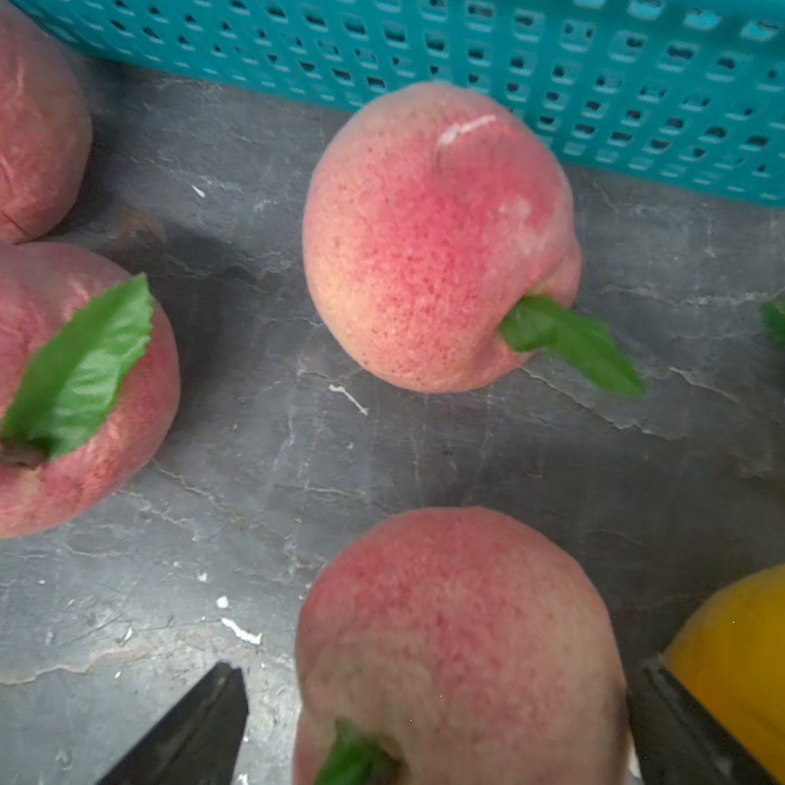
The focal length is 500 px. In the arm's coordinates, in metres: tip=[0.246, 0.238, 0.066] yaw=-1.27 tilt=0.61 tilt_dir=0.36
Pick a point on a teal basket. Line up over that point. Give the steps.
Teal basket: at (772, 60)
Going straight down, the gripper lands at: (442, 637)
Offset right in the picture ≈ 0.066 m
Offset up in the picture ≈ 0.106 m
Picture right, in the arm's axes = (cos(yaw), sin(yaw)) = (cos(-1.27), sin(-1.27)) = (0.296, -0.955)
Picture up, in the arm's axes = (-sin(yaw), cos(yaw)) = (0.955, 0.296)
Move = offset right * picture right + offset up * picture up = 0.066 * (0.296, -0.955) + 0.106 * (0.955, 0.296) = (0.121, -0.032) m
Target = tip + move = (0.246, 0.238) + (0.121, -0.032) = (0.367, 0.206) m
Length of the move = sqrt(0.121^2 + (-0.032)^2) = 0.125 m
Already lined up (within 0.02 m)? 0.125 >= 0.02, so no
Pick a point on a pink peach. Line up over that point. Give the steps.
Pink peach: at (436, 232)
Going straight down, the gripper lands at: (442, 637)
Offset right in the picture ≈ -0.001 m
Offset up in the picture ≈ 0.074 m
Picture right, in the arm's axes = (cos(yaw), sin(yaw)) = (cos(-1.27), sin(-1.27)) = (0.296, -0.955)
Picture up, in the arm's axes = (-sin(yaw), cos(yaw)) = (0.955, 0.296)
Move = offset right * picture right + offset up * picture up = -0.001 * (0.296, -0.955) + 0.074 * (0.955, 0.296) = (0.070, 0.023) m
Target = tip + move = (0.246, 0.238) + (0.070, 0.023) = (0.316, 0.261) m
Length of the move = sqrt(0.070^2 + 0.023^2) = 0.074 m
Already lined up (within 0.02 m)? 0.074 >= 0.02, so no
